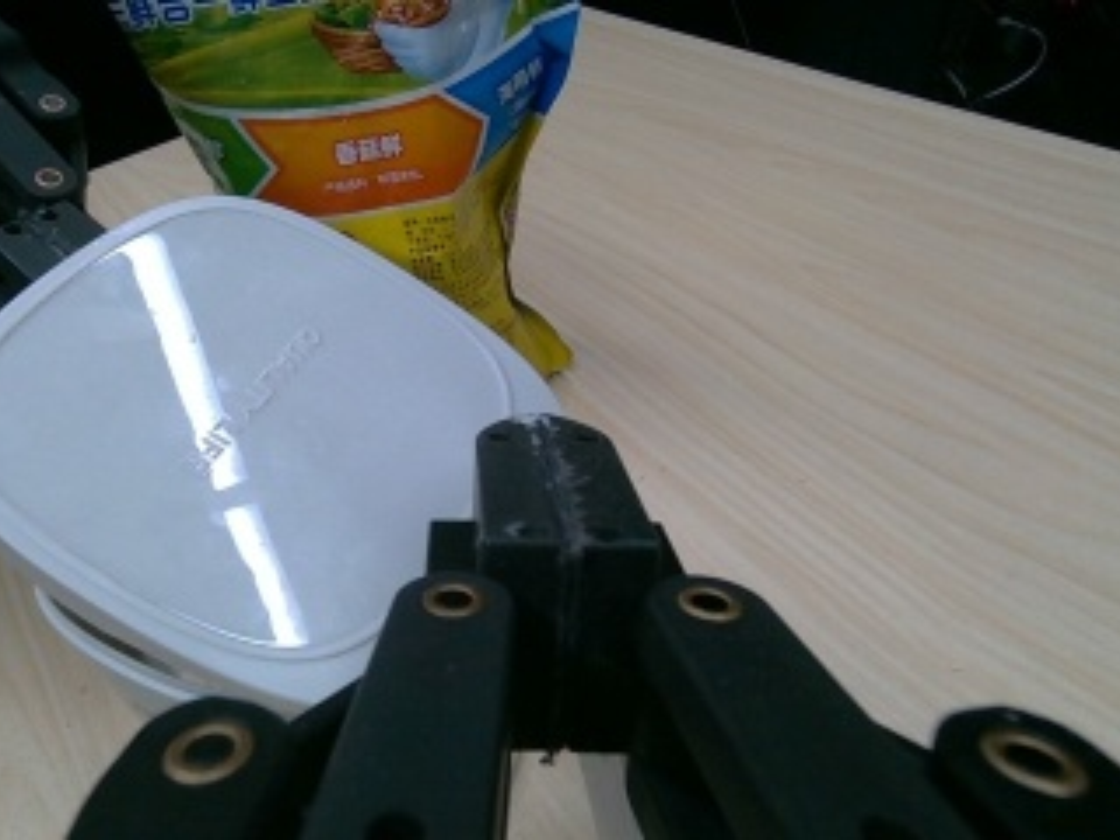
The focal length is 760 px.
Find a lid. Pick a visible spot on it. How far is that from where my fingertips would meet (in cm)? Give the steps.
Where the fingertips would meet: pixel (520, 478), depth: about 11.2 cm
Lid: pixel (218, 407), depth: about 12.5 cm
Forward = object depth - fingertip depth = 12.5 - 11.2 = 1.3 cm
Right of the fingertips: about -4.8 cm
Down from the fingertips: about -1.1 cm
Total distance = sqrt(forward^2 + right^2 + down^2) = sqrt(1.3^2 + (-4.8)^2 + (-1.1)^2) = 5.1 cm
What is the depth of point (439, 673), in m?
0.062
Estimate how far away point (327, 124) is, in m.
0.191
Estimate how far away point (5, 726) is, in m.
0.227
